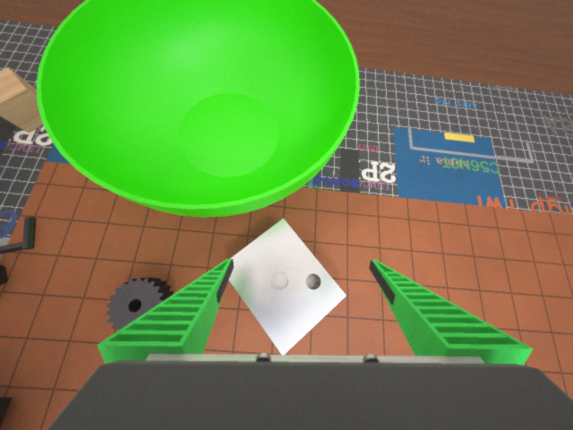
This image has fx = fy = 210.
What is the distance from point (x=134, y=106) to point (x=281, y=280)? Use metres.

0.230 metres

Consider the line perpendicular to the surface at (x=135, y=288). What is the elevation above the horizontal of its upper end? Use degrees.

90°

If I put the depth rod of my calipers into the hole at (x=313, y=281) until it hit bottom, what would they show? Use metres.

0.023 metres

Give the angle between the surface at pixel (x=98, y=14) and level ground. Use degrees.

89°

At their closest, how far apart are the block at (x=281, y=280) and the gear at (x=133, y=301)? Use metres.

0.050 metres

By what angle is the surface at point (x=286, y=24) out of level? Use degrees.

74°

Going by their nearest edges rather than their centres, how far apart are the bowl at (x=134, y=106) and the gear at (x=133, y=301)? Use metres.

0.062 metres

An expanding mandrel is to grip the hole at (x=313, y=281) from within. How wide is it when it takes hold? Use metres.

0.013 metres

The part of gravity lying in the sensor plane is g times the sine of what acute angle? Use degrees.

17°

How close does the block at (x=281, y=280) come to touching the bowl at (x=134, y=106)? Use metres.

0.019 metres

